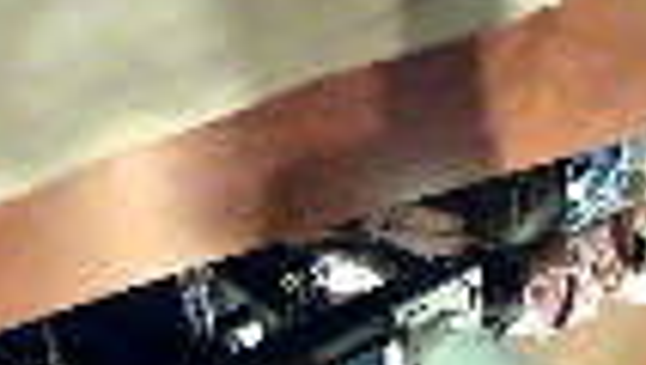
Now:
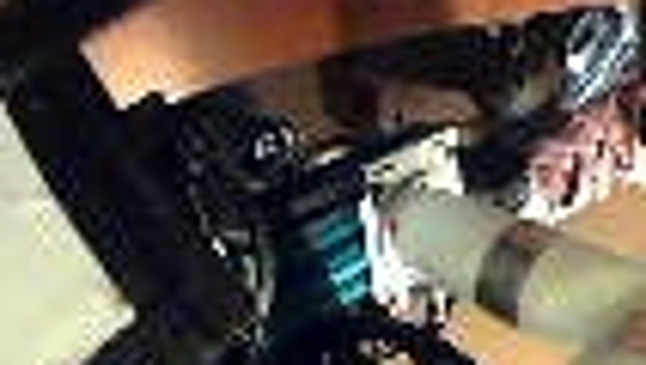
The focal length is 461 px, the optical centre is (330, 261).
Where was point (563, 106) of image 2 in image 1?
[560, 231]
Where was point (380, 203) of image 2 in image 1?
[406, 347]
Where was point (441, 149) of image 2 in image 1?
[467, 289]
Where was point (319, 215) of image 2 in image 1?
[344, 361]
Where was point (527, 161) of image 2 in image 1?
[523, 283]
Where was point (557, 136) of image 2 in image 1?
[552, 260]
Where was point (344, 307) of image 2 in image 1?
out of view
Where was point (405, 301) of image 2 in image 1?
out of view
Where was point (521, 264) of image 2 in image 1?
out of view
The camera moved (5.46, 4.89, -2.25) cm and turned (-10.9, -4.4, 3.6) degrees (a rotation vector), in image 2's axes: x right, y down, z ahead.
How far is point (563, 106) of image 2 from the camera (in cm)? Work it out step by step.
Match in image 1: (560, 231)
Lens distortion: too large to triangulate
Estimated depth ≈ 75.3 cm
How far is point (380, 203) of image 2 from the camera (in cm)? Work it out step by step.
Match in image 1: (406, 347)
Lens distortion: small
Without the rotation = (406, 347) rotated by (10.9, 4.4, -3.6) degrees = (444, 253)
Disparity in x = 444 - 380 = 64 px
Pixels from centre = 444 - 330 = 114 px
Depth = (focal length × move right - pixels from centre × move ahead) / disparity = (461 × 5.46 - 114 × (-2.25)) / 64 = (2517.06 - (-256.5)) / 64 = 2773.56 / 64 = 43.3 cm
